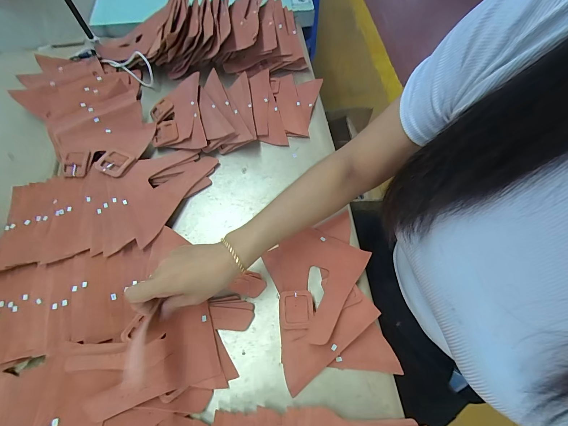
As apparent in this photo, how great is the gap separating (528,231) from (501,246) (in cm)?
2.0

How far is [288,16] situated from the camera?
64.0cm

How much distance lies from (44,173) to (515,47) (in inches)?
26.21

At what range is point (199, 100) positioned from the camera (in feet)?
1.687

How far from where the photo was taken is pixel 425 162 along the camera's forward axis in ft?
0.745

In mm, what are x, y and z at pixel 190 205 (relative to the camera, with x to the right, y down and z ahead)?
(-164, -14, 471)

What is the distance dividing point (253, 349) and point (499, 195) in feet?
1.120

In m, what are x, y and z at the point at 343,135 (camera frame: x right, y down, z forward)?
(0.219, -0.287, 0.985)

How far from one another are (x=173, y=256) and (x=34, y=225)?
30.1 cm

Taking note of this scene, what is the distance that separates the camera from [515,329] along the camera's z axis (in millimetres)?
187

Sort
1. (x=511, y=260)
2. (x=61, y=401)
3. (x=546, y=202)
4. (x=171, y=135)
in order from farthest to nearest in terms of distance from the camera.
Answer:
(x=171, y=135)
(x=61, y=401)
(x=511, y=260)
(x=546, y=202)

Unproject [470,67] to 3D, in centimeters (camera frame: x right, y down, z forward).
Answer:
(13.9, -10.8, 19.8)

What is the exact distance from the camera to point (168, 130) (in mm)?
502

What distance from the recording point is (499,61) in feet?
0.602

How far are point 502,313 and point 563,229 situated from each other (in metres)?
0.071

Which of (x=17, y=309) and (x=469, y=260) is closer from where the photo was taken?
(x=469, y=260)

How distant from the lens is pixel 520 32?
0.171m

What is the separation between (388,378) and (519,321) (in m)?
0.238

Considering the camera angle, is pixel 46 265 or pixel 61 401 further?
pixel 46 265

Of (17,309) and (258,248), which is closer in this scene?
(258,248)

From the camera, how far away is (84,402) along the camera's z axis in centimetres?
31.9

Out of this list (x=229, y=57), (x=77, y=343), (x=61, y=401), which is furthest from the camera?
(x=229, y=57)

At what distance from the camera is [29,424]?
310 millimetres
